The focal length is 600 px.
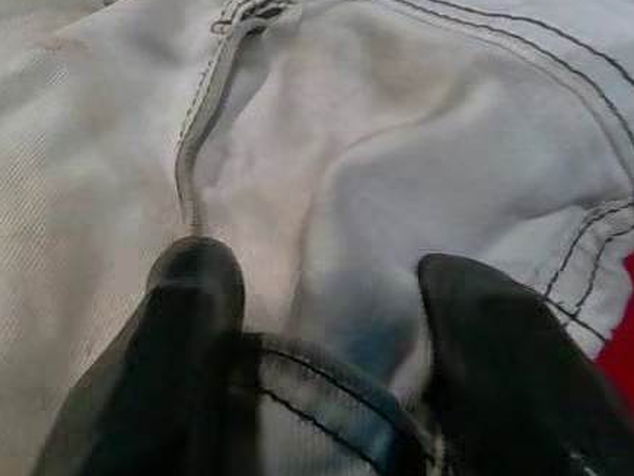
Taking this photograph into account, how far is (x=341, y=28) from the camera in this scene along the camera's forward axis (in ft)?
0.46

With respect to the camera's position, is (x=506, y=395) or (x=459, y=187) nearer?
(x=506, y=395)

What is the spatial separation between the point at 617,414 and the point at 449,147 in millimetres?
56

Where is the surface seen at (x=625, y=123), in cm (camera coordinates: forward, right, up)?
(11.3, 5.8, 2.2)

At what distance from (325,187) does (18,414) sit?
0.06 metres

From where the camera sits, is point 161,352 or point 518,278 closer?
point 161,352

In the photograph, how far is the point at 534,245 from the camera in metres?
0.11

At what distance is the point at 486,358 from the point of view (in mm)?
72

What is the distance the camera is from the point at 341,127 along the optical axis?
0.410 feet

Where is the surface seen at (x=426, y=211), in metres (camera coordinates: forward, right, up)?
(0.103, 0.018, 0.005)

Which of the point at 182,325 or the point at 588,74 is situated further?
the point at 588,74

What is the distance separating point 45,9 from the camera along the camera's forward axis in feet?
0.52

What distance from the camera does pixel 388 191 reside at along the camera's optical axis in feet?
0.34

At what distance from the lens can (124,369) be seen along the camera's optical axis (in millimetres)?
66

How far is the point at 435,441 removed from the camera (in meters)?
0.08

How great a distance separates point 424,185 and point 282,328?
0.04 m

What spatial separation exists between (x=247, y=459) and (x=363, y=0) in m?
0.11

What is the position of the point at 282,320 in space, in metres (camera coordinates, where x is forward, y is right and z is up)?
(0.096, -0.006, -0.013)

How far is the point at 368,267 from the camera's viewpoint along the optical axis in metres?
0.09

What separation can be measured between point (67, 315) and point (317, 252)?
41mm

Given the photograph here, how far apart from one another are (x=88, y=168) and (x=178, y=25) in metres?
0.06
